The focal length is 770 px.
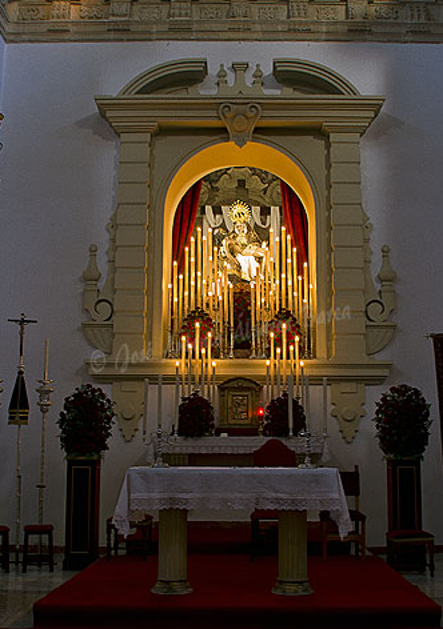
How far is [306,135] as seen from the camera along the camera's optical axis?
34.6ft

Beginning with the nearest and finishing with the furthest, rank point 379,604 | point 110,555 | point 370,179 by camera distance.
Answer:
point 379,604, point 110,555, point 370,179

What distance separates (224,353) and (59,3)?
544 cm

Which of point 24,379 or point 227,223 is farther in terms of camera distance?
point 227,223

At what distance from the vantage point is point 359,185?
10184mm

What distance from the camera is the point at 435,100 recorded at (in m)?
10.5

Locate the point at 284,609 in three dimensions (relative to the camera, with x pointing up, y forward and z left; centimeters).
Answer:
(-209, 539, -45)

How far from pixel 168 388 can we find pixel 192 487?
3.95 meters

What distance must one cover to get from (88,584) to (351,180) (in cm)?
622

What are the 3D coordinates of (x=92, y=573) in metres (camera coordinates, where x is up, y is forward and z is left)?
(-2.35, 6.97, 1.17)

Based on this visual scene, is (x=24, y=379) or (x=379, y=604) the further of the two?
(x=24, y=379)

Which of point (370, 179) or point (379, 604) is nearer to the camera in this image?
point (379, 604)

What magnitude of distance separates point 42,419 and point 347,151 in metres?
5.28

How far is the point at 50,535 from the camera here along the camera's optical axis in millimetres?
8011

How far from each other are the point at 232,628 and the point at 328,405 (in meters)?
4.56

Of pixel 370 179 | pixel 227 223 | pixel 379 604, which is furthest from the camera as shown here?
pixel 227 223

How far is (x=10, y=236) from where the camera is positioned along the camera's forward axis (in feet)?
33.6

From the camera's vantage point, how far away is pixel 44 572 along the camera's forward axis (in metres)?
7.93

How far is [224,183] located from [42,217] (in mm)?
3605

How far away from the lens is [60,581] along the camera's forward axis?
7.32 meters

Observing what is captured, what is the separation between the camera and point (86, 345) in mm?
9897

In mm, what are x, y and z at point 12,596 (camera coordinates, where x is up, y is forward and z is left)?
(-2411, 6586, 1783)

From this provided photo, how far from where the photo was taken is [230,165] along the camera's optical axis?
11215 mm
